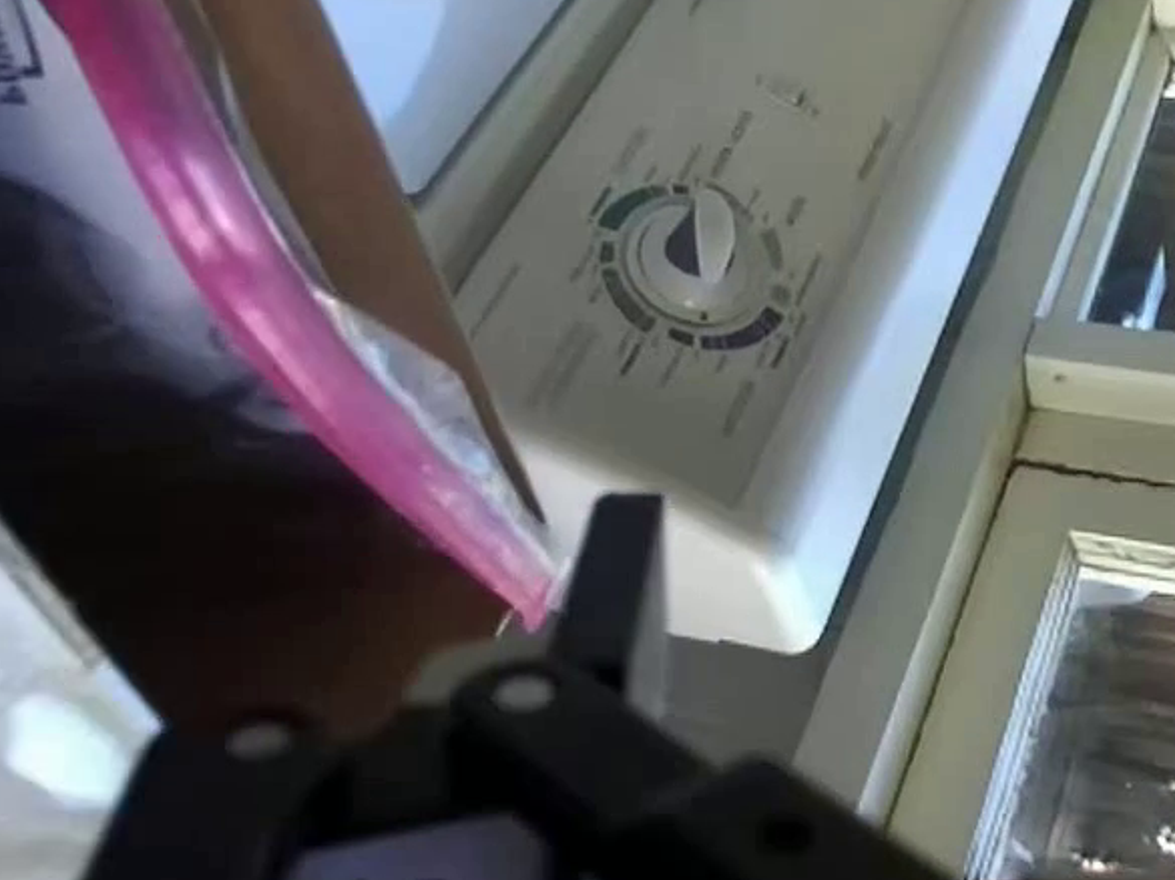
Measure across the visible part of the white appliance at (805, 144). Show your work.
True size ≈ 22.6 cm
Edge pixels: (588, 58), (987, 217)
Size in the image = sqrt((987 - 588)^2 + (217 - 58)^2) = 430 px
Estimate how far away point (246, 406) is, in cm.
30.3
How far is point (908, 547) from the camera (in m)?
0.872
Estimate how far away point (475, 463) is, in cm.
29.5
